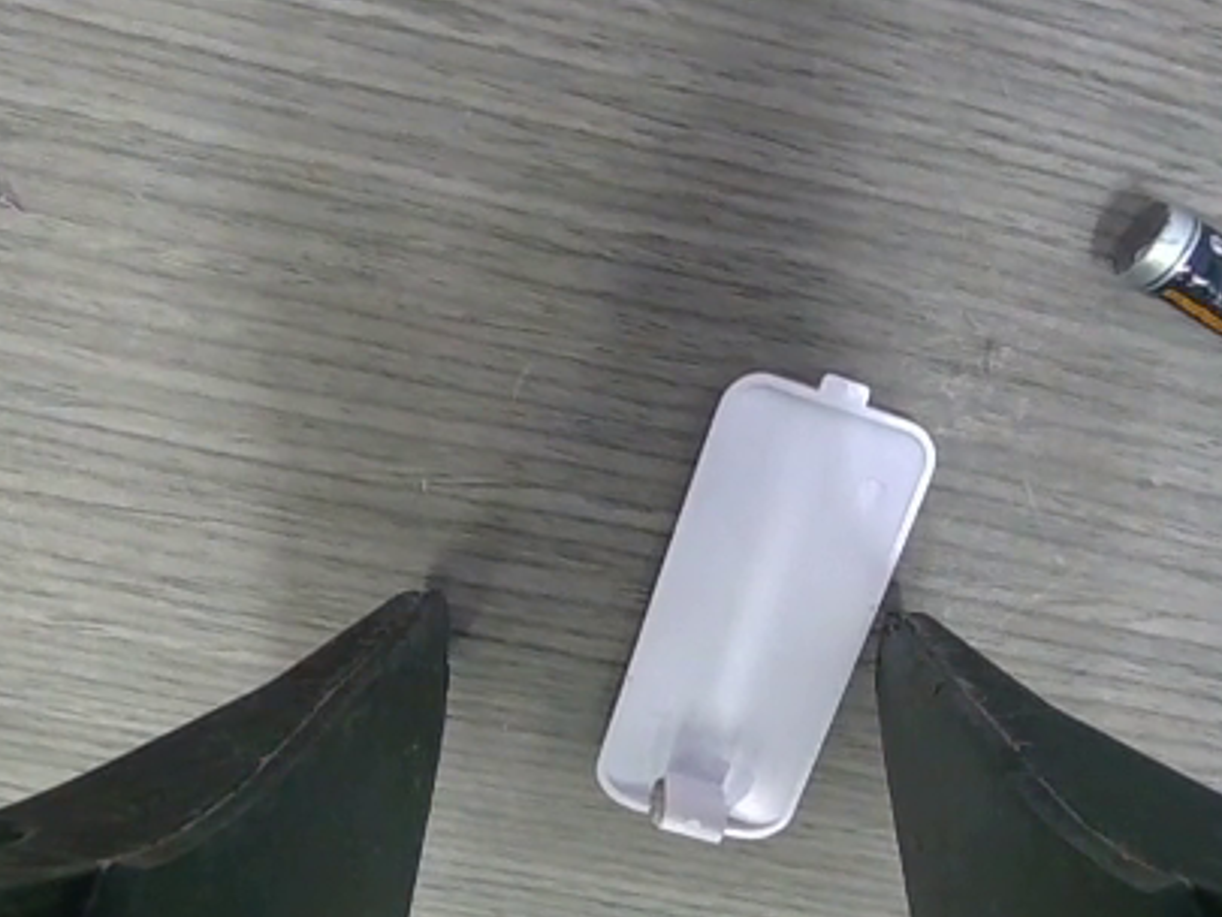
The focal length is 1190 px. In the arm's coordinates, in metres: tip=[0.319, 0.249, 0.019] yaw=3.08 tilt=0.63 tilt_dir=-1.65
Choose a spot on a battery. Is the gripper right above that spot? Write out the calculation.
Battery: pixel (1169, 251)
Where the gripper would land: (658, 623)
Gap right in the picture: about 0.058 m
Gap up in the picture: about 0.048 m
Picture right, in the arm's axes = (cos(yaw), sin(yaw)) = (cos(3.08), sin(3.08)) = (-0.998, 0.062)
Picture up, in the arm's axes = (-sin(yaw), cos(yaw)) = (-0.062, -0.998)
Move = gap right * picture right + gap up * picture up = 0.058 * (-0.998, 0.062) + 0.048 * (-0.062, -0.998) = (-0.061, -0.044) m
New position = tip + move = (0.319, 0.249) + (-0.061, -0.044) = (0.258, 0.205) m
Distance to move = sqrt((-0.061)^2 + (-0.044)^2) = 0.075 m
Lined up (within 0.02 m)? 0.075 >= 0.02, so no
